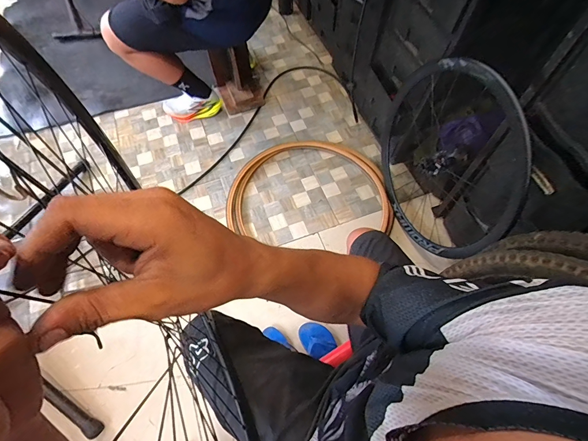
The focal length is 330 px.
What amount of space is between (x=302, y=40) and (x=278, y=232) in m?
1.225

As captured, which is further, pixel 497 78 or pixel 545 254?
pixel 497 78

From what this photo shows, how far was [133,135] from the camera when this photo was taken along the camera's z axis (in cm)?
154.7

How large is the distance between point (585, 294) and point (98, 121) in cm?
184.8

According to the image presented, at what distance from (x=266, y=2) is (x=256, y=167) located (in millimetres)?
654

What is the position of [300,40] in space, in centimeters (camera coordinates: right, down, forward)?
(3.6, -102.6, 189.2)

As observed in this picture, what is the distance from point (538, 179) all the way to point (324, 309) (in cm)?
71.7

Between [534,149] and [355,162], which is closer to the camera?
[534,149]

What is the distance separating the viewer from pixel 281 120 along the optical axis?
159.2 cm

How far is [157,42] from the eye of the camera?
125.6cm

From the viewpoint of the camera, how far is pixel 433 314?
31.0 centimetres

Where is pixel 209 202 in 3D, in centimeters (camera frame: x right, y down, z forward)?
(-35.4, -7.6, 138.2)

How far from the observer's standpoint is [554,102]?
72.4 cm

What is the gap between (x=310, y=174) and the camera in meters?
1.473

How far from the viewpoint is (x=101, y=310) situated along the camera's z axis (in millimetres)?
182

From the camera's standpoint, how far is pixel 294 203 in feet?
4.521

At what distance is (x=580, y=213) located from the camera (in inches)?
29.09

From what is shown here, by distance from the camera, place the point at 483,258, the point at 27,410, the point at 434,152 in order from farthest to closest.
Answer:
the point at 434,152, the point at 483,258, the point at 27,410

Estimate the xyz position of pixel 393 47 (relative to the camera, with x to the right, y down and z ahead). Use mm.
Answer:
(374, -650, 1242)

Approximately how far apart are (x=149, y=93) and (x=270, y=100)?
59.1cm

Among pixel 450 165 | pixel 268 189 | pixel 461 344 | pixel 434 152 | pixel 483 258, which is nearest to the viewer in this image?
pixel 461 344

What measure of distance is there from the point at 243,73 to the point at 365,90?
600 mm

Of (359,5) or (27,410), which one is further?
(359,5)
